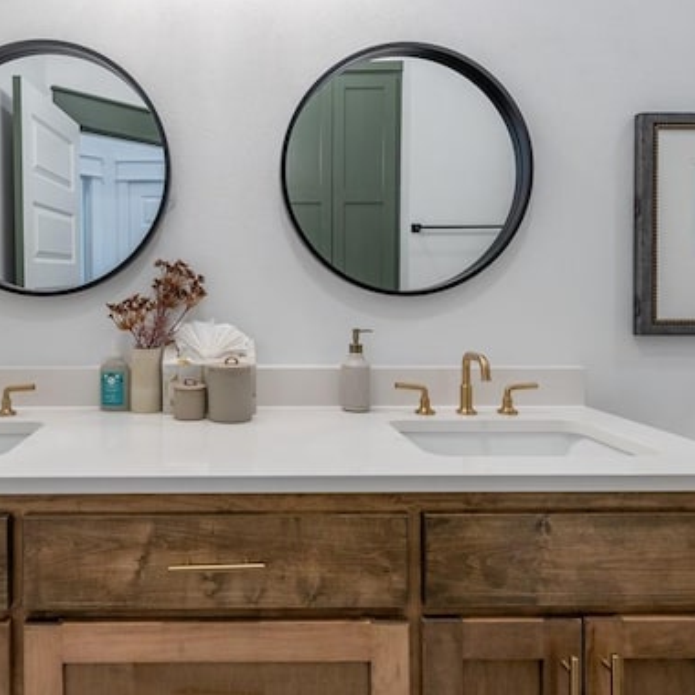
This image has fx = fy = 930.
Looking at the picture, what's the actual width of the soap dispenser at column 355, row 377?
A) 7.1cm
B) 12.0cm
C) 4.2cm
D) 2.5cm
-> A) 7.1cm
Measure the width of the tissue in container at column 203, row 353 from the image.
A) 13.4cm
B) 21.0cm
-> B) 21.0cm
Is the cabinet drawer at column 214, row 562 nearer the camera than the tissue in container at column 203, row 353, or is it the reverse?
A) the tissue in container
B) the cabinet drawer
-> B) the cabinet drawer
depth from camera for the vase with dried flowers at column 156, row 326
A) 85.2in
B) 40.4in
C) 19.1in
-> A) 85.2in
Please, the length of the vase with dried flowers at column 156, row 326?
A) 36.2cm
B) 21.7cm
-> A) 36.2cm
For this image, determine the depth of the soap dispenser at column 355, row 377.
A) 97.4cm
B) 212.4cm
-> B) 212.4cm
